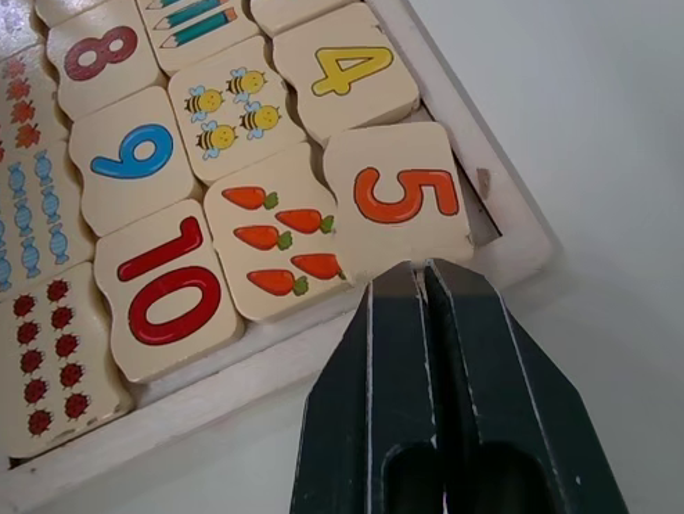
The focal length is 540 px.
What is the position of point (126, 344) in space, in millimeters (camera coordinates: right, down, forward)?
(-46, 19, 117)

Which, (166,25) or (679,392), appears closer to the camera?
(679,392)

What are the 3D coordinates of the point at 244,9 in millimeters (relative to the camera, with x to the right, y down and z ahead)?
(-26, -65, 140)

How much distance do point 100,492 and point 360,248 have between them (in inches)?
2.87

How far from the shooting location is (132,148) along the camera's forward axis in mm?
133

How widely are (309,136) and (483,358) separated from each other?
76mm

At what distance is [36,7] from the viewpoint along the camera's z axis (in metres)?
0.158

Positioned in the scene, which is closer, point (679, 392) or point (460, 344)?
point (460, 344)

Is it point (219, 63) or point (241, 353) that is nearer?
point (241, 353)

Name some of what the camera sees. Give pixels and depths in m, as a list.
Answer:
- puzzle board [495,191]: 0.113 m

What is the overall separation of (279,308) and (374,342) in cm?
4.3

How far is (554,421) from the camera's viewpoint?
0.061 metres

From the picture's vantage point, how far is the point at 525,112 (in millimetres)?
118

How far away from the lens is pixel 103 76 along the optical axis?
0.469ft

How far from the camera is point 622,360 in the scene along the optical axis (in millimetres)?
99

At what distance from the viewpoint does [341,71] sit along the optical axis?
128 mm

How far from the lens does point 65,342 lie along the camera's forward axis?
120 millimetres
